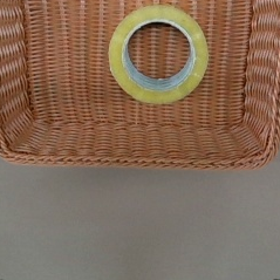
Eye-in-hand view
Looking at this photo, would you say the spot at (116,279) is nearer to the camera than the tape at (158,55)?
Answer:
No.
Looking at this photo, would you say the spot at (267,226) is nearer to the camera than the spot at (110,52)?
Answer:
No.
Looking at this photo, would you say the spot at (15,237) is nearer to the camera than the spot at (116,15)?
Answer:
No.
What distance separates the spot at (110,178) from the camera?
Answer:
0.618 m.
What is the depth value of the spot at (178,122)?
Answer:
0.586 m.
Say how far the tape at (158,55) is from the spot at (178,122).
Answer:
0.090 m.
